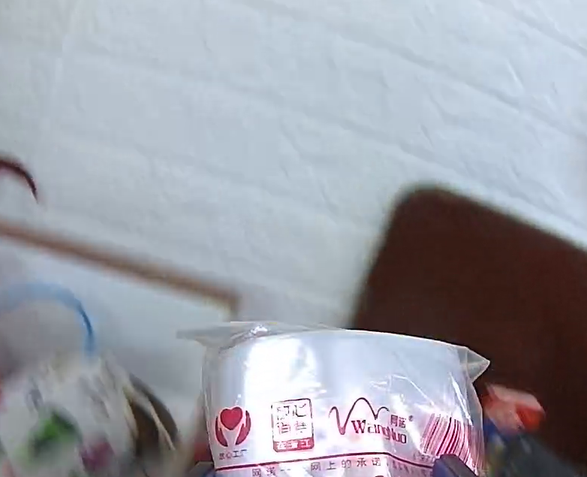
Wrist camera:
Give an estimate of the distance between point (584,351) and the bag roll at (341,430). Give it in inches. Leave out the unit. 18.2
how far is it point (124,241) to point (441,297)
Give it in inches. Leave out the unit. 11.7
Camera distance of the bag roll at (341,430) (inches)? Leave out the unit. 5.2
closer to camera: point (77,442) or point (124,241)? point (77,442)
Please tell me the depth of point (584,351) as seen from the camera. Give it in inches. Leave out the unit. 19.6
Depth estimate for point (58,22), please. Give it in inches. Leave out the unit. 17.8
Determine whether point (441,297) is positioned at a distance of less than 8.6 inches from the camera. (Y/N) N
